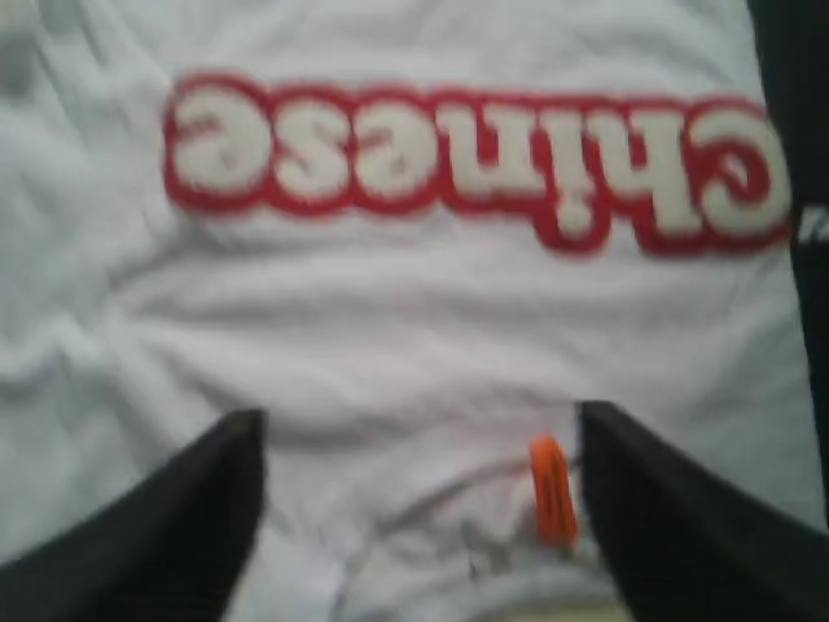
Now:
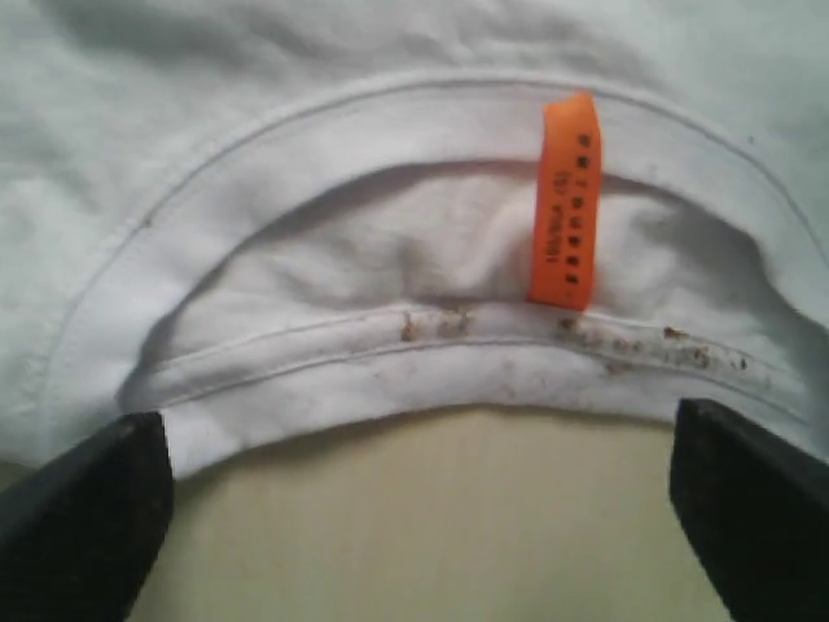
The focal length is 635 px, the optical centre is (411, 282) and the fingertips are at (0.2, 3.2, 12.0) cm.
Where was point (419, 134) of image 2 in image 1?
[458, 459]
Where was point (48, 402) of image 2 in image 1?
out of view
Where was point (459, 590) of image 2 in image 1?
out of view
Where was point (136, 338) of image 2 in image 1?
[327, 606]
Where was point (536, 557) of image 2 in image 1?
out of view
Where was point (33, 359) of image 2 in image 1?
out of view
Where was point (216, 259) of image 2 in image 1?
[361, 551]
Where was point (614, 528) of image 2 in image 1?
out of view
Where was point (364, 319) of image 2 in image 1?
[447, 570]
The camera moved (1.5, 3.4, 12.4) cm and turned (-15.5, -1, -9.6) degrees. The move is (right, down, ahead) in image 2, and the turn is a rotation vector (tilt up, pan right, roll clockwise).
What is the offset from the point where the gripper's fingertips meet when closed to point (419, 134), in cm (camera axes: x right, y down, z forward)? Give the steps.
Same point in image 1: (458, 459)
Lens distortion: small
Corrected for the turn = (458, 459) rotated by (15.5, 1, 9.6) degrees = (452, 290)
Shift in y = 290 - 134 = 156 px
Pixels from centre = 290 - 282 = 8 px
Depth = (focal length * move down - pixels from centre * move ahead) / shift = (635 * 3.4 - 8 * 12.4) / 156 = (2159 - 99.2) / 156 = 2059.8 / 156 = 13.2 cm
Right of the camera = (x - centre x) * depth / focal length = (419 - 411) * 13.2 / 635 = 0.2 cm
Down from the camera = (y - centre y) * depth / focal length = (134 - 282) * 13.2 / 635 = -3.1 cm
From the fingertips = (right, down, depth) - fingertips = (0.2, -3.1, 13.2) - (0.2, 3.2, 12.0) = (0.0, -6.3, 1.2) cm
Would the fingertips close on that exact spot? no
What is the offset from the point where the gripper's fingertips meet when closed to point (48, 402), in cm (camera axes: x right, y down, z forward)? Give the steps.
Same point in image 1: out of view, so can't triangulate
Estimated depth: about 12.1 cm
Right of the camera = (x - centre x) * depth / focal length = (48 - 411) * 12.1 / 635 = -6.9 cm
Down from the camera = (y - centre y) * depth / focal length = (402 - 282) * 12.1 / 635 = 2.3 cm
From the fingertips = (right, down, depth) - fingertips = (-6.9, 2.3, 12.1) - (0.2, 3.2, 12.0) = (-7.1, -0.9, 0.1) cm
Would the fingertips close on that exact spot? no
